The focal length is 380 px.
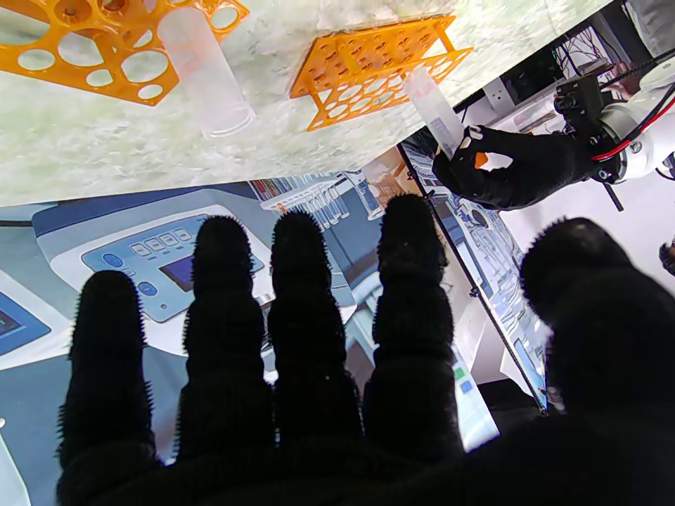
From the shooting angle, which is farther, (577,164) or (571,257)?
(577,164)

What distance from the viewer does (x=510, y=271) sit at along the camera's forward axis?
2.351 metres

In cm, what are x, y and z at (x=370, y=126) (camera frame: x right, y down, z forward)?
(6.4, -24.9, 76.3)

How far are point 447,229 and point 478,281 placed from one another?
0.878 ft

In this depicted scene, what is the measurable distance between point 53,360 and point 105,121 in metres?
0.333

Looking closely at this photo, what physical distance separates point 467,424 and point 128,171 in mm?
1264

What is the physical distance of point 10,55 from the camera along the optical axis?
0.178m

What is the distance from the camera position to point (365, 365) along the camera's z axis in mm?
1036

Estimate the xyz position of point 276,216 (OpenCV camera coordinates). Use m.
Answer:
(-0.169, -0.100, 1.054)

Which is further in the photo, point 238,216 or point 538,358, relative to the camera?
point 538,358

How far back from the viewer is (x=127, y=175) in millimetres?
460

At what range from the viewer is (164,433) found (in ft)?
1.786

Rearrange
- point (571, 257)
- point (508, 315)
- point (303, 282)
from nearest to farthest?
point (571, 257)
point (303, 282)
point (508, 315)

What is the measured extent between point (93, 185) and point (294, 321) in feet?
1.469

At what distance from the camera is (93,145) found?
0.368 meters

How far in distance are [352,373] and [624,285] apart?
96.4cm

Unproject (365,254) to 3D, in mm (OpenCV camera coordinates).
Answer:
(93, 4, 1300)

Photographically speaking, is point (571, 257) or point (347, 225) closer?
point (571, 257)

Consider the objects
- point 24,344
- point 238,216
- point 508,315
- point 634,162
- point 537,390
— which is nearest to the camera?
point 634,162

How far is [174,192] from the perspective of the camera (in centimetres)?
77.2

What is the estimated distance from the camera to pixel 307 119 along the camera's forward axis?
0.578m

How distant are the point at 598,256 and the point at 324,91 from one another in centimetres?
48.5

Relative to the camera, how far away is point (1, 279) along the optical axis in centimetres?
47.2
